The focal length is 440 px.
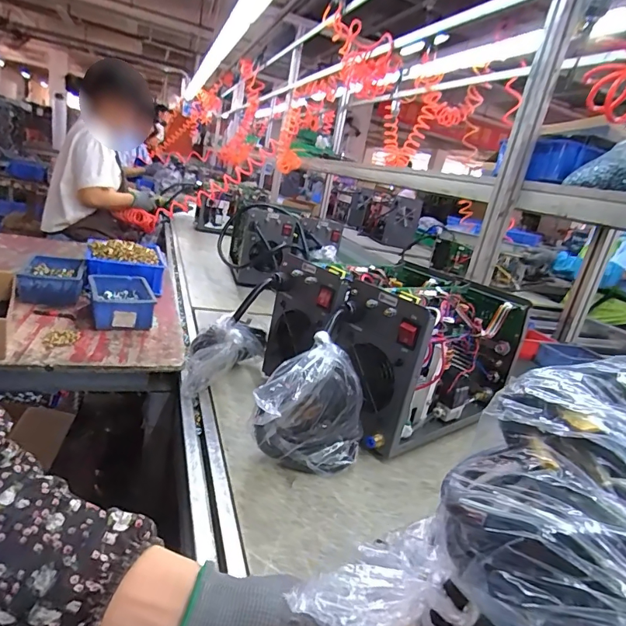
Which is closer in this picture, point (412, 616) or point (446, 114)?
point (412, 616)

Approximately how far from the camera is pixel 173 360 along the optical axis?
0.650 metres

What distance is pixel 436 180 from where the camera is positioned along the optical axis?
4.145 ft

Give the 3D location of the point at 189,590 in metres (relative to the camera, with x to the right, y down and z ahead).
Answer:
(-0.074, 0.167, 0.264)

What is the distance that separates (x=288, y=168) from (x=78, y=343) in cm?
195.4

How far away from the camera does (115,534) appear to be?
0.276m

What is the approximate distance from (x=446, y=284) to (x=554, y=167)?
0.430 metres

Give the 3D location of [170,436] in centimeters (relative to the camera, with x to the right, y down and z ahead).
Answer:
(-22.5, 19.5, 69.2)

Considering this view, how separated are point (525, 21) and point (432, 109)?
0.492 metres

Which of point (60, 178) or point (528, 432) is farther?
point (60, 178)

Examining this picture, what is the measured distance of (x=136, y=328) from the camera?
72.5cm

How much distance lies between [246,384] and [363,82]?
1590mm

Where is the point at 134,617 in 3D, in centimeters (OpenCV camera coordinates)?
(-10.4, 17.8, 25.7)

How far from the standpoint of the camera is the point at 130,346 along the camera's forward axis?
2.200ft

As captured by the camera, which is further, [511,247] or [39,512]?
[511,247]

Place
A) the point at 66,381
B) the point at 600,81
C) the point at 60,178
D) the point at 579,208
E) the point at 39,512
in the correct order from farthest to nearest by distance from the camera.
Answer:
the point at 60,178 → the point at 579,208 → the point at 600,81 → the point at 66,381 → the point at 39,512

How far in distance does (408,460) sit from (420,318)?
0.650ft

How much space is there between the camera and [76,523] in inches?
11.27

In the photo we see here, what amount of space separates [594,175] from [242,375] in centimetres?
77.5

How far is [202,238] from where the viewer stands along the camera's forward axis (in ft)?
6.294

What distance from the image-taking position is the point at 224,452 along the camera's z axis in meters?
0.513

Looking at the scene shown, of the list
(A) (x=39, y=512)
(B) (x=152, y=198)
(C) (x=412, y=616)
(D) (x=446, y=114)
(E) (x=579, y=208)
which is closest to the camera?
(C) (x=412, y=616)

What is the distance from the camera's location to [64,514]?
29.1 cm
